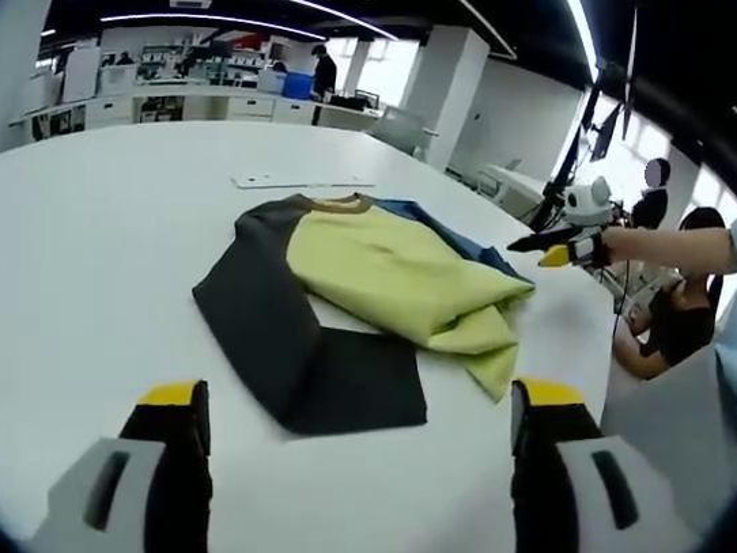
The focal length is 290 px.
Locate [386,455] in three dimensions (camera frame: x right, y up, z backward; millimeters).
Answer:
(13, -117, -160)

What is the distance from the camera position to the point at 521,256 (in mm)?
529

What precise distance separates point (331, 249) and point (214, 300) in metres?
0.15

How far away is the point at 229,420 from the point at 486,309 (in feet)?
0.82

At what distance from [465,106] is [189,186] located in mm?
4790

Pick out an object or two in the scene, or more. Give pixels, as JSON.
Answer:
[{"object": "seated person", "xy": [677, 318]}, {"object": "white table", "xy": [45, 257]}]

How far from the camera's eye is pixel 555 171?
146.90 inches

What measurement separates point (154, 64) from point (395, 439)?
637.5 centimetres

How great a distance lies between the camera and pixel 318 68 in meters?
3.68

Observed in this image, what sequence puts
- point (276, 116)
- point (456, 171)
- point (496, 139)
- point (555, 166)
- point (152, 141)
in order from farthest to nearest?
point (456, 171)
point (496, 139)
point (555, 166)
point (276, 116)
point (152, 141)

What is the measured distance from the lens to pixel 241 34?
14.040 feet

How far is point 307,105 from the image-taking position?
83.96 inches

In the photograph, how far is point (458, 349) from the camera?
24.1cm

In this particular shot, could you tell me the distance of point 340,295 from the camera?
0.26 m

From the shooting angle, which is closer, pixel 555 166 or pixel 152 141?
pixel 152 141

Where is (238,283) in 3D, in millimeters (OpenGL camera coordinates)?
(-117, -7, -241)

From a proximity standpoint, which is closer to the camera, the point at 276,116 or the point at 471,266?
the point at 471,266

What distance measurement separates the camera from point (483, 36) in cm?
309.3
